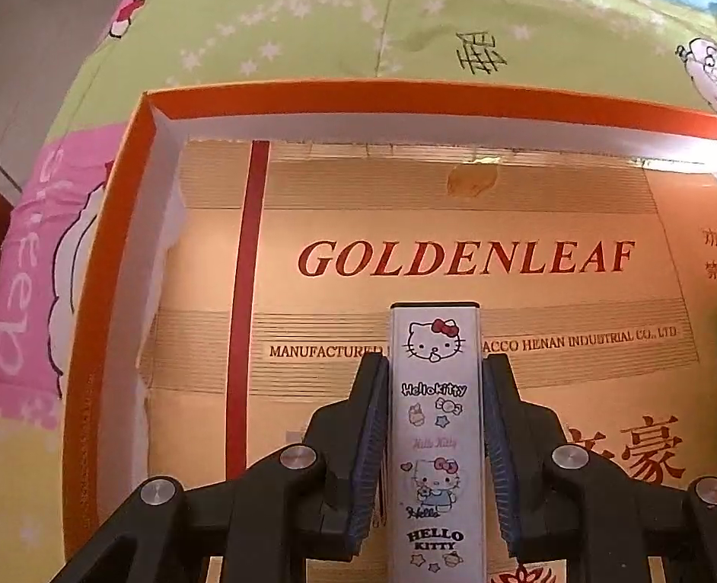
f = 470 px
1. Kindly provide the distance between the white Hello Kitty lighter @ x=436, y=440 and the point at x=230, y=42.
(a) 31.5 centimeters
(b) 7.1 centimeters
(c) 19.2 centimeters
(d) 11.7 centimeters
(c)
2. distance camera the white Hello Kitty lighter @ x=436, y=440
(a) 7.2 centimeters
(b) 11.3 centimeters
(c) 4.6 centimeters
(b)
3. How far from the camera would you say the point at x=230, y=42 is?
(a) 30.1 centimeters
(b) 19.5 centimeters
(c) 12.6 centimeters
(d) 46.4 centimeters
(b)
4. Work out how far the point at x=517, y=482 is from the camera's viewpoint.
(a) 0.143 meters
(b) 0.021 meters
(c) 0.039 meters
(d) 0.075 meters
(d)
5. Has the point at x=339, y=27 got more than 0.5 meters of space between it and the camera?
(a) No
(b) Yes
(a)
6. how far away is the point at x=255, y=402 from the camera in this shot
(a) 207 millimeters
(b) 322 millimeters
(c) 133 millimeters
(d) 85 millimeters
(c)
